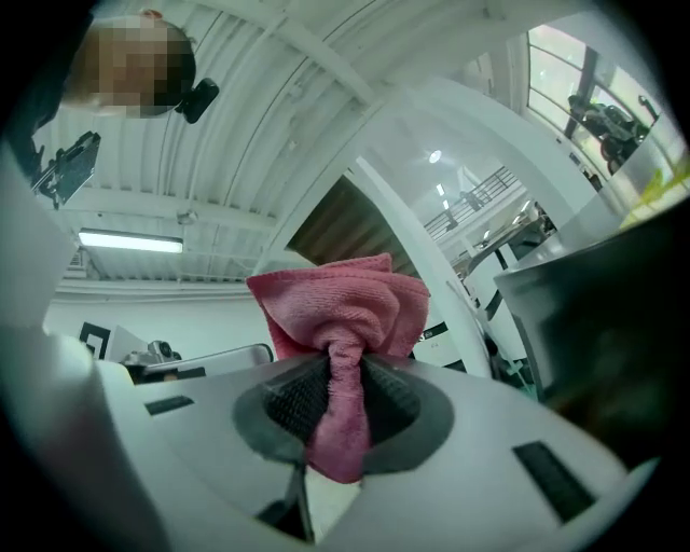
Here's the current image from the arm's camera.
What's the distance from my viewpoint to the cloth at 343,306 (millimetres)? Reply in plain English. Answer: The cloth at 343,306 lies at roughly 95 millimetres from the camera.
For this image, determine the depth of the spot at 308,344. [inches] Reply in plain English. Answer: The camera sees the spot at 308,344 at a depth of 4.0 inches.
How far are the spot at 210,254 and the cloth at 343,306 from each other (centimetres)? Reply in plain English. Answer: Straight-line distance, the spot at 210,254 to the cloth at 343,306: 257.3 centimetres.
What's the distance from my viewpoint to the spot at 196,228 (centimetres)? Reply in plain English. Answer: The camera is separated from the spot at 196,228 by 155.2 centimetres.
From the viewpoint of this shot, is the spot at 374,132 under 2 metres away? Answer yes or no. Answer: Yes.
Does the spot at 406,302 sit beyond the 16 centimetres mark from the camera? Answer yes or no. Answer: No.
